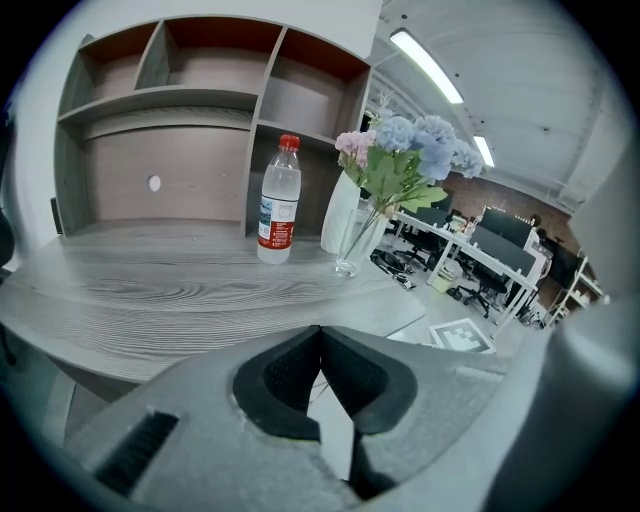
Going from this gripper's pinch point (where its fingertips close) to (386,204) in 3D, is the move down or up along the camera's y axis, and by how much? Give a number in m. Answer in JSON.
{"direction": "up", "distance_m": 0.130}

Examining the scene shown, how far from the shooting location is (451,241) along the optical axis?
1.608 meters

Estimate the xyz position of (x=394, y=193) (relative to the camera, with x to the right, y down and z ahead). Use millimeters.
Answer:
(105, -84, 195)

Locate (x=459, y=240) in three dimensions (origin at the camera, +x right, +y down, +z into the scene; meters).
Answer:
(1.745, -0.153, 1.508)

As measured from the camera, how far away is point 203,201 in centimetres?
36.9

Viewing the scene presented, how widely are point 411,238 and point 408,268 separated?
0.709 m

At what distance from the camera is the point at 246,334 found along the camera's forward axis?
0.148m

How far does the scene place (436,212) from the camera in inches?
71.88

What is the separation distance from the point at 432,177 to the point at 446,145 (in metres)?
0.043

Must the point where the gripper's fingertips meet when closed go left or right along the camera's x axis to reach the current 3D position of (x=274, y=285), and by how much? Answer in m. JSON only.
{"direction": "left", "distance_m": 0.082}

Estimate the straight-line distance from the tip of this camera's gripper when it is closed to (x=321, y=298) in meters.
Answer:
0.122

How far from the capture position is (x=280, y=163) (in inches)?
8.24

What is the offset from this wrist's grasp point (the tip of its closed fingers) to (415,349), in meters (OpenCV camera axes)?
(0.039, -0.005, -0.050)

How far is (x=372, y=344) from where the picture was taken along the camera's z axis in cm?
7.2

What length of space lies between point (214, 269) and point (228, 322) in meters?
0.113

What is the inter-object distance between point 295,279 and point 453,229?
2.362 meters

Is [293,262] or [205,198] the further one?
[205,198]

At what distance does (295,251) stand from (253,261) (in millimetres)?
105

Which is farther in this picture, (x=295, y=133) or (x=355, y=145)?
(x=295, y=133)

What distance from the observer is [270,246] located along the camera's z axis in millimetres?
260

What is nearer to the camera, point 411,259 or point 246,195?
point 246,195

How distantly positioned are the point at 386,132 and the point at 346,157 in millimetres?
184

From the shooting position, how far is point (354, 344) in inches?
2.93

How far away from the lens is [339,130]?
0.393m

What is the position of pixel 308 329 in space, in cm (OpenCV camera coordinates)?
(-0.9, 5.4, 9.9)

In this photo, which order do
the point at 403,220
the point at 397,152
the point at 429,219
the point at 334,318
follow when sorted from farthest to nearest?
the point at 403,220 → the point at 429,219 → the point at 334,318 → the point at 397,152

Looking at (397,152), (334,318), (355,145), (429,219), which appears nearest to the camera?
(397,152)
